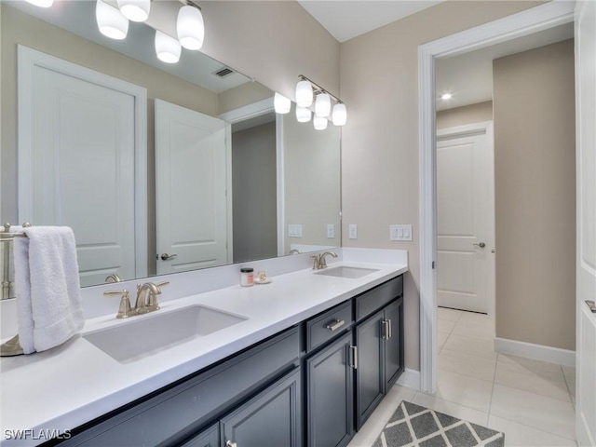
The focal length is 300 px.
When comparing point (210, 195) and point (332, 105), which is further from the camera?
point (332, 105)

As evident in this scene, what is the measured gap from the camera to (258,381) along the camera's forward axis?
0.94 m

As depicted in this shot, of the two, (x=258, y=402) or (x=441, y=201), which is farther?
(x=441, y=201)

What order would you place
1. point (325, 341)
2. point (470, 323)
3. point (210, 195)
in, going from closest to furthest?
point (325, 341) < point (210, 195) < point (470, 323)

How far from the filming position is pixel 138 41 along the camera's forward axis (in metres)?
1.23

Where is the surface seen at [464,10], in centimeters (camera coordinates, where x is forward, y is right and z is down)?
(194, 107, -137)

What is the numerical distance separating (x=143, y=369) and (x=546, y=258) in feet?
9.58

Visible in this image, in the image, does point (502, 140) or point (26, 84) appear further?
point (502, 140)

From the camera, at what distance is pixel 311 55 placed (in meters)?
2.17

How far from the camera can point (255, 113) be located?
5.87ft

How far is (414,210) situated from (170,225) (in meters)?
1.56

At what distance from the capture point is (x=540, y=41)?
2.37 metres

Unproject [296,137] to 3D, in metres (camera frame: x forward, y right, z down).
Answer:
(2.13, -0.01, -0.61)

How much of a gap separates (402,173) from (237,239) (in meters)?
1.26

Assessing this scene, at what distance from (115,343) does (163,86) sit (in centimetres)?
104

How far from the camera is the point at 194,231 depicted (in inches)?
56.8

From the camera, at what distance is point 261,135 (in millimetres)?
1841

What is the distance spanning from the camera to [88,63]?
1069mm

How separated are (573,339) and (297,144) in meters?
2.58

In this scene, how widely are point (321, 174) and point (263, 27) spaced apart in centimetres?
103

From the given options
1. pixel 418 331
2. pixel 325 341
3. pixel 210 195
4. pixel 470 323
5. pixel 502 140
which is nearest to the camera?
pixel 325 341

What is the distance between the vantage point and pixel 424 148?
2.04 metres

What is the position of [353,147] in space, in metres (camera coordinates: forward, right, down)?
(2.38, 0.43, -0.60)
